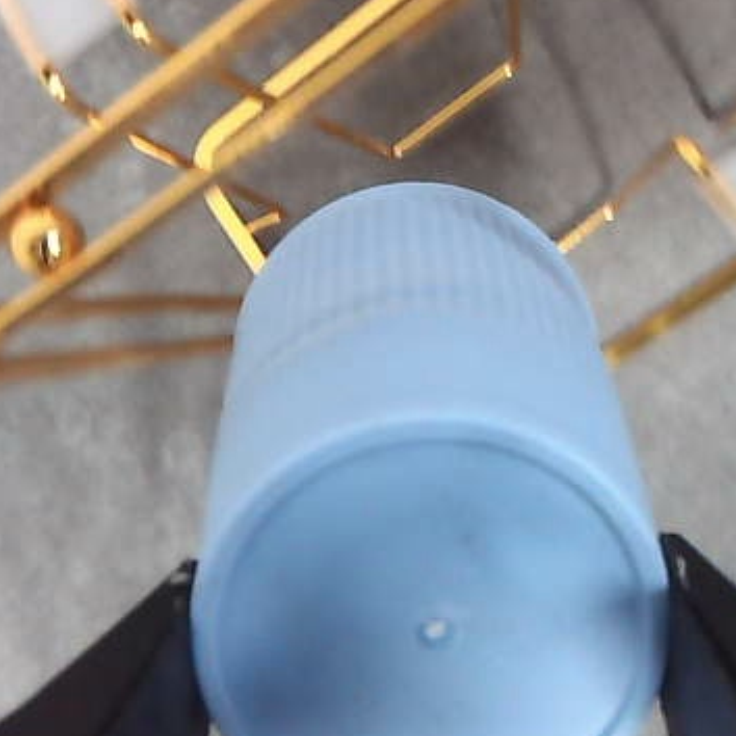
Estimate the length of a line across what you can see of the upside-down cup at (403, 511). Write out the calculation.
Actual size ≈ 4.9 cm
Opposite edges: (208, 511), (649, 511)
Size in pixels = 649 - 208 = 441 px
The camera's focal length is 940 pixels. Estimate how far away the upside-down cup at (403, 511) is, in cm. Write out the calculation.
Distance from the camera = focal length × actual size / size in pixels = 940 × 4.9 / 441 = 10.4 cm
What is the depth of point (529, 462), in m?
0.102
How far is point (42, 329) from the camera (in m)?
0.315
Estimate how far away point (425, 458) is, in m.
0.101
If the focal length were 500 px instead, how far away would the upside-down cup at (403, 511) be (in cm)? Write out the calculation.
Distance from the camera = focal length × actual size / size in pixels = 500 × 4.9 / 441 = 5.6 cm
